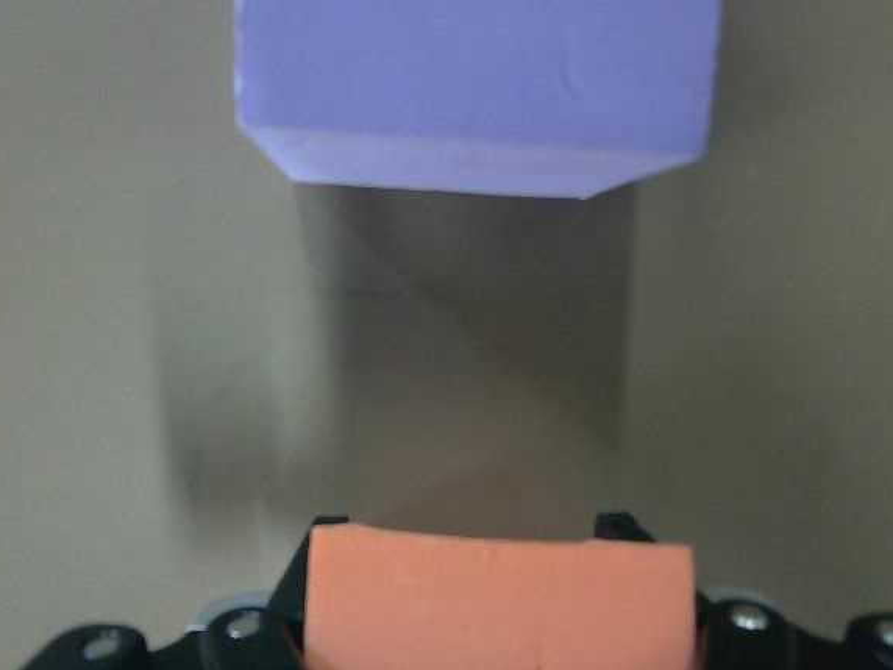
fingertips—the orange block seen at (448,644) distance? I'd put it at 4.9 centimetres.
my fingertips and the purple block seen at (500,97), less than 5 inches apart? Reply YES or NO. YES
